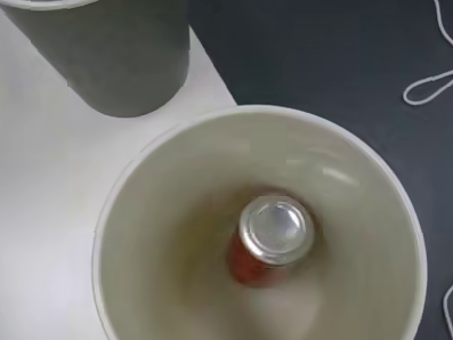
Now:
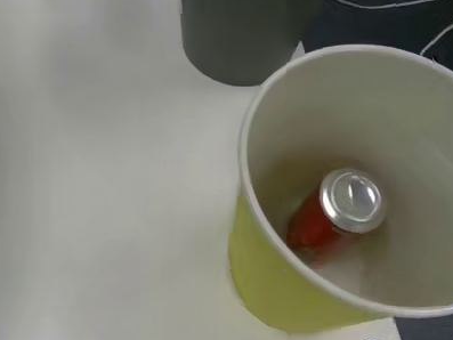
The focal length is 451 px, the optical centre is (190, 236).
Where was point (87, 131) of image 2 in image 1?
[16, 222]
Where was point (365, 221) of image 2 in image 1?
[293, 250]
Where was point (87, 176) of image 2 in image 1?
[29, 269]
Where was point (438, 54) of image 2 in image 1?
out of view
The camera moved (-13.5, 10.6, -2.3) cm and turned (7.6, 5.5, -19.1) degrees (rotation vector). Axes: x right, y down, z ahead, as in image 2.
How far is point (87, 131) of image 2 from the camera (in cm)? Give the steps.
In image 1: (16, 222)
Lens distortion: small
Corrected for the turn = (16, 222) rotated by (-7.6, -5.5, 19.1) degrees = (-29, 216)
Disparity in x = -29 − 87 = -116 px
Pixels from centre = -29 − 190 = -219 px
Depth = (focal length × move right − pixels from centre × move ahead) ÷ disparity = (451 × (-13.5) − (-219) × (-2.3)) ÷ (-116) = (-6088.5 − 503.7) ÷ (-116) = -6592.2 ÷ (-116) = 56.8 cm
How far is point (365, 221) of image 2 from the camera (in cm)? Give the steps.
In image 1: (293, 250)
Lens distortion: small
Corrected for the turn = (293, 250) rotated by (-7.6, -5.5, 19.1) degrees = (230, 335)
Disparity in x = 230 − 365 = -135 px
Pixels from centre = 230 − 190 = 40 px
Depth = (focal length × move right − pixels from centre × move ahead) ÷ disparity = (451 × (-13.5) − 40 × (-2.3)) ÷ (-135) = (-6088.5 − (-92)) ÷ (-135) = -5996.5 ÷ (-135) = 44.4 cm
